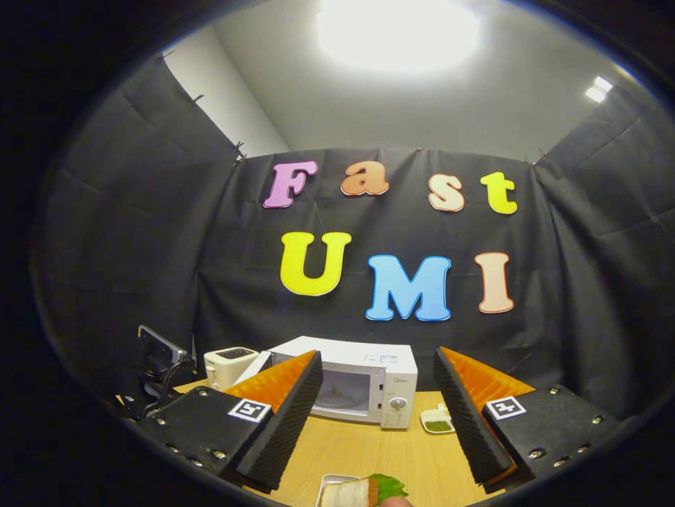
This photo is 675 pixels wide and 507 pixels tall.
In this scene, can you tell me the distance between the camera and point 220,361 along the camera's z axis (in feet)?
1.915

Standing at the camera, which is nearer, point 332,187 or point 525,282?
point 525,282

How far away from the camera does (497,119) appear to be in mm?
1428

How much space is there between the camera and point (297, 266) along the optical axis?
0.979 metres

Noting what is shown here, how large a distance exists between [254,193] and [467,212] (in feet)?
3.651

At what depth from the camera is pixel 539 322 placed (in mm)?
645

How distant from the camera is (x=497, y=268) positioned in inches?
31.25

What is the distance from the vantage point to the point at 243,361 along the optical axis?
0.611 meters

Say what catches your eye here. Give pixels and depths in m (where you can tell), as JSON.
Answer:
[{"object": "sandwich", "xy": [363, 491]}, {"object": "microwave", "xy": [360, 387], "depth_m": 0.516}]

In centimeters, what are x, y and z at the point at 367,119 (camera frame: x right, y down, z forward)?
(25.8, -168.8, 208.7)

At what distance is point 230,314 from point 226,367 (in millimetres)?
444

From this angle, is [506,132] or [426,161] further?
[506,132]

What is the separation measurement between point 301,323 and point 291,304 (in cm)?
10.2

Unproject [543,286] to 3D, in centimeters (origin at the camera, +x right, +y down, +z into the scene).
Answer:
(90.9, 16.9, 68.8)

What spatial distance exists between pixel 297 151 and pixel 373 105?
134.4cm

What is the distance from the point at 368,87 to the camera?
1.641 m

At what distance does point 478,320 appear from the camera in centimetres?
74.6
